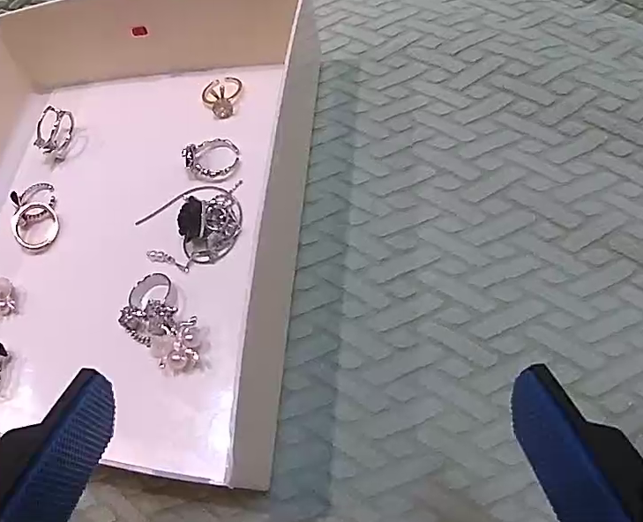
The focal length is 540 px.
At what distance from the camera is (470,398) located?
169 millimetres

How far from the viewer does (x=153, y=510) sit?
0.166 meters

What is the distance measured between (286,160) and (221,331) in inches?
2.57

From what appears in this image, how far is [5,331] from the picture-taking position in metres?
0.205

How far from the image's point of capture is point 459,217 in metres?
0.198

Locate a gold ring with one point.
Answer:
(221, 93)

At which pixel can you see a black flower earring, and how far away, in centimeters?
[195, 219], 20.3 centimeters

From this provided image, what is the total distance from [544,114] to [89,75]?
22.9 centimetres

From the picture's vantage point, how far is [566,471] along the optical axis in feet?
0.278

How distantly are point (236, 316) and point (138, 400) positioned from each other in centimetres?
4.8

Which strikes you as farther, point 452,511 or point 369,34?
point 369,34

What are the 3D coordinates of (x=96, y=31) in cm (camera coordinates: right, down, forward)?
(-11.1, -11.2, 23.3)

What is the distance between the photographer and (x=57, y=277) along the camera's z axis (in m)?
0.213

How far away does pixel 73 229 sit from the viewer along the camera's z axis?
0.733 feet

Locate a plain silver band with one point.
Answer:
(36, 228)

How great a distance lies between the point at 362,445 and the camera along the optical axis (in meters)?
0.168

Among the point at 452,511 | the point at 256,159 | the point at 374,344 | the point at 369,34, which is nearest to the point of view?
the point at 452,511

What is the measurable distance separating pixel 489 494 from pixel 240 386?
8.7cm

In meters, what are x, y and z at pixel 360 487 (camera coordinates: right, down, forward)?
(0.013, 0.072, 0.162)

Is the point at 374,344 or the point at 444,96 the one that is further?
the point at 444,96
